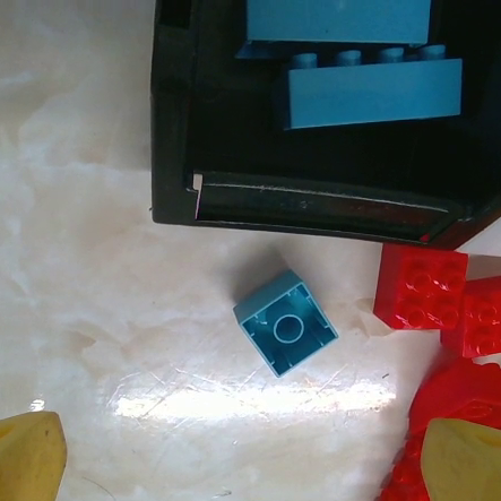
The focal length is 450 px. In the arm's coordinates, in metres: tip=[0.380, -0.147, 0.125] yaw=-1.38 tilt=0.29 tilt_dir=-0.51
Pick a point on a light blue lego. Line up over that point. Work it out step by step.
Light blue lego: pixel (279, 317)
Going straight down, the gripper lands at: (197, 294)
Offset right in the image ≈ 0.032 m
Offset up in the image ≈ -0.004 m
Image right, in the arm's axes = (cos(yaw), sin(yaw)) = (cos(-1.38), sin(-1.38)) = (0.190, -0.982)
Image up, in the arm's axes = (-sin(yaw), cos(yaw)) = (0.982, 0.190)
Move = offset right * image right + offset up * image up = 0.032 * (0.190, -0.982) + (-0.004) * (0.982, 0.190) = (0.002, -0.032) m
Goal = tip + move = (0.380, -0.147) + (0.002, -0.032) = (0.382, -0.179) m
Distance to move = sqrt(0.002^2 + (-0.032)^2) = 0.032 m
Already lined up (within 0.02 m)? 0.032 >= 0.02, so no
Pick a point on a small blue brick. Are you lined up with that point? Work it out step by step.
Small blue brick: pixel (275, 22)
Going straight down, the gripper lands at: (197, 294)
Offset right in the image ≈ 0.023 m
Offset up in the image ≈ 0.102 m
Image right, in the arm's axes = (cos(yaw), sin(yaw)) = (cos(-1.38), sin(-1.38)) = (0.190, -0.982)
Image up, in the arm's axes = (-sin(yaw), cos(yaw)) = (0.982, 0.190)
Move = offset right * image right + offset up * image up = 0.023 * (0.190, -0.982) + 0.102 * (0.982, 0.190) = (0.105, -0.003) m
Goal = tip + move = (0.380, -0.147) + (0.105, -0.003) = (0.485, -0.150) m
Distance to move = sqrt(0.105^2 + (-0.003)^2) = 0.105 m
Lined up (within 0.02 m)? 0.105 >= 0.02, so no
